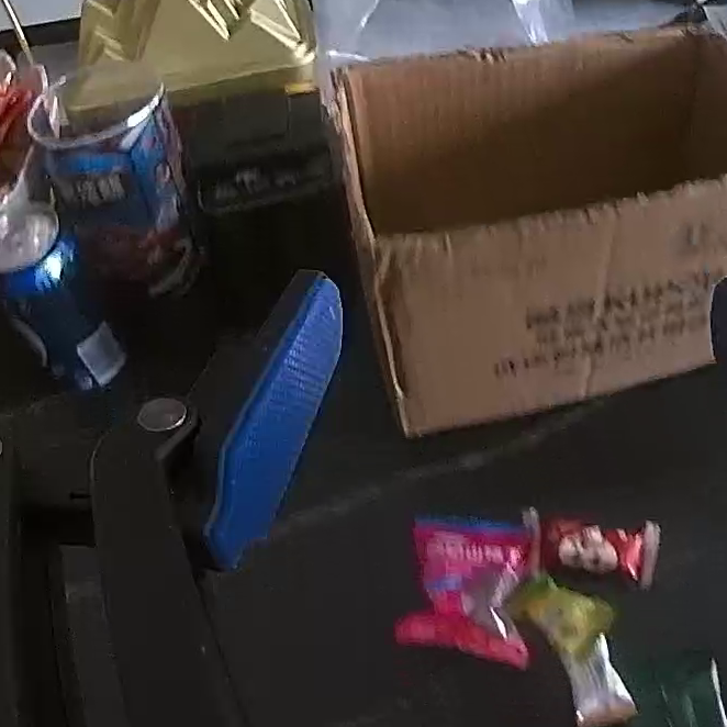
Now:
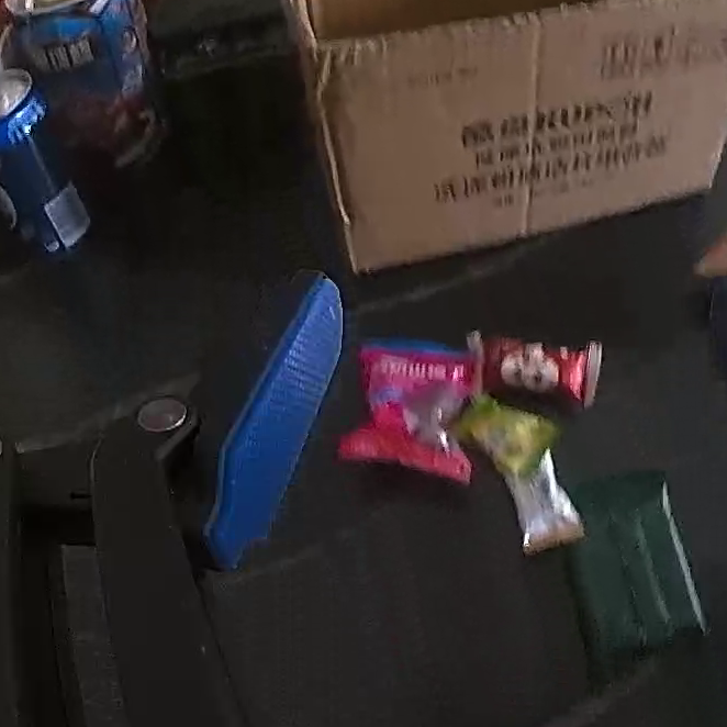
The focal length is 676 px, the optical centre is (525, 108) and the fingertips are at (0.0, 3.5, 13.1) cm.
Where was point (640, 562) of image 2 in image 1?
out of view
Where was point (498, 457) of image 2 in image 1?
[553, 637]
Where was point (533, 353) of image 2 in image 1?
[591, 535]
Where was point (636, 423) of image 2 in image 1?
[689, 600]
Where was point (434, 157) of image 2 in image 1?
[495, 339]
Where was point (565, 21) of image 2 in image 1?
[641, 211]
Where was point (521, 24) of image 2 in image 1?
[595, 218]
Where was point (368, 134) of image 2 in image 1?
[427, 322]
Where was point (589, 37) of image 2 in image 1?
[665, 224]
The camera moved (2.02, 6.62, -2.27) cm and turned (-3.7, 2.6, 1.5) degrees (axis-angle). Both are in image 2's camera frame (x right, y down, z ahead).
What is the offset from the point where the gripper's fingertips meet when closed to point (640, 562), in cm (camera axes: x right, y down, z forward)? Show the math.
Match in image 1: out of view, so can't triangulate
Depth ≈ 23.4 cm
Right of the camera ≈ 4.8 cm
Down from the camera ≈ 19.0 cm
Offset = (right, down, depth) - fingertips = (4.8, 19.0, 23.4) - (0.0, 3.5, 13.1) = (4.8, 15.5, 10.3) cm
Between the fingers? no
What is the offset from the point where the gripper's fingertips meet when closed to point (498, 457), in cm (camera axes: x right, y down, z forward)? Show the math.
Match in image 1: (553, 637)
Lens distortion: too large to triangulate
Depth ≈ 27.3 cm
Right of the camera ≈ -1.2 cm
Down from the camera ≈ 15.6 cm
Offset = (right, down, depth) - fingertips = (-1.2, 15.6, 27.3) - (0.0, 3.5, 13.1) = (-1.2, 12.1, 14.2) cm
Between the fingers? no
